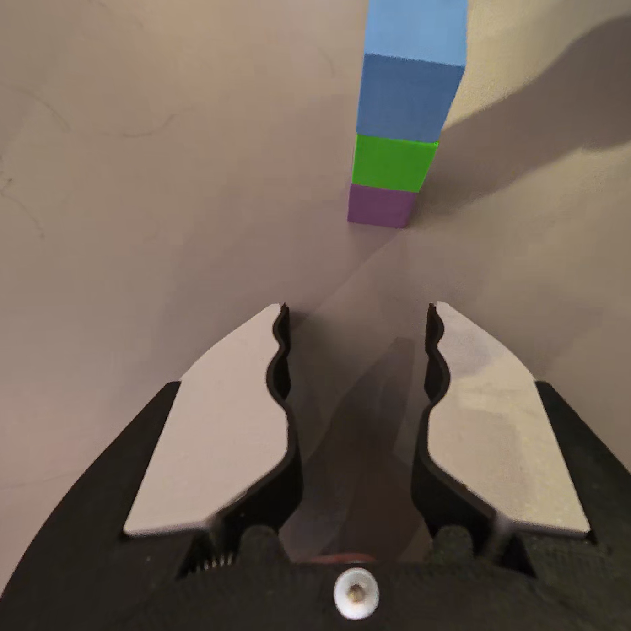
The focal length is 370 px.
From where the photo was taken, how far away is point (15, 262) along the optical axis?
6.18 inches

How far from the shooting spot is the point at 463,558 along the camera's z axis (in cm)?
5.1

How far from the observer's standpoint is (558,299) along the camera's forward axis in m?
0.15

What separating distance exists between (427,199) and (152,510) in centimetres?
15.3

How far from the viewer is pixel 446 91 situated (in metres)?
0.10

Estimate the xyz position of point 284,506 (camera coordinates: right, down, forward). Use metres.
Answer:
(-0.006, 0.038, 0.072)

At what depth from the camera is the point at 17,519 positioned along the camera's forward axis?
0.13 m

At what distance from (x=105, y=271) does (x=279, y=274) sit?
0.218ft

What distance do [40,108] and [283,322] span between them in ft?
0.48

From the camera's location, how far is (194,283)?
15.5 centimetres

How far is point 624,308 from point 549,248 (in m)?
0.04

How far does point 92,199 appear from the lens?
6.47 inches

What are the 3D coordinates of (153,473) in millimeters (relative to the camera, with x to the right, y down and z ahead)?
(-29, 30, 71)

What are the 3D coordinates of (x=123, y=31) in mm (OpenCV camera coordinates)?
(-84, -127, 187)

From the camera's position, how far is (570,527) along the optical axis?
5.3 centimetres

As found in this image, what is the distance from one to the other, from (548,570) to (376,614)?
0.03 meters

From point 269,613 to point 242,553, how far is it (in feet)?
0.04

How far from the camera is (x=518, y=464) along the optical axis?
64 mm
